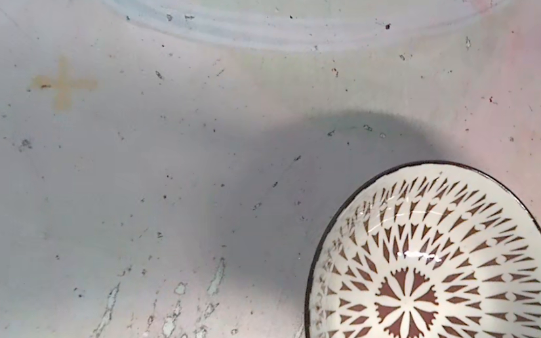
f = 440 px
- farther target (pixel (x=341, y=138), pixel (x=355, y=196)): pixel (x=341, y=138)
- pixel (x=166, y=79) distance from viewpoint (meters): 0.243
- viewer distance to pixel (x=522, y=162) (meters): 0.245
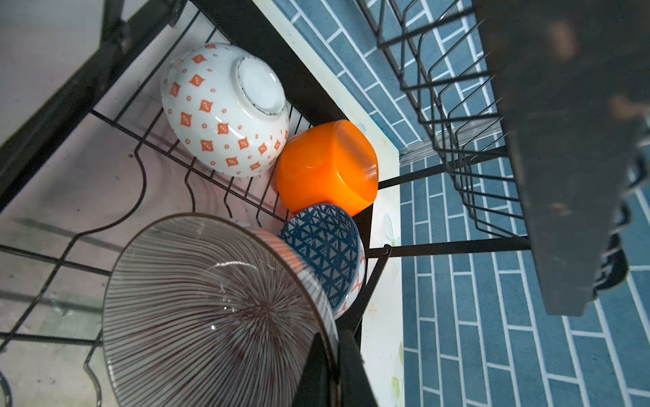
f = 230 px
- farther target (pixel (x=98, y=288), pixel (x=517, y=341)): pixel (x=517, y=341)
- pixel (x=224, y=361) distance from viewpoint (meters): 0.131
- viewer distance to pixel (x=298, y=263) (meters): 0.084
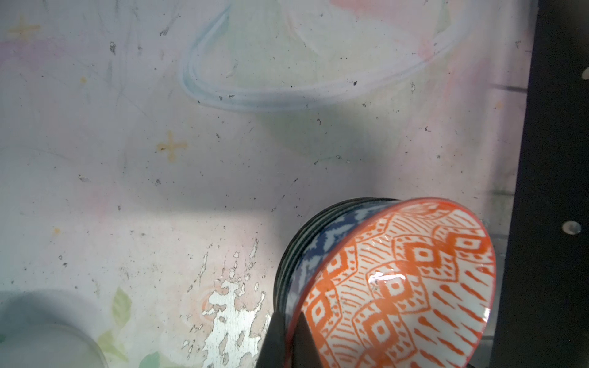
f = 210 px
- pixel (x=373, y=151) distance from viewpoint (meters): 0.187
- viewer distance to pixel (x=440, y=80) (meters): 0.189
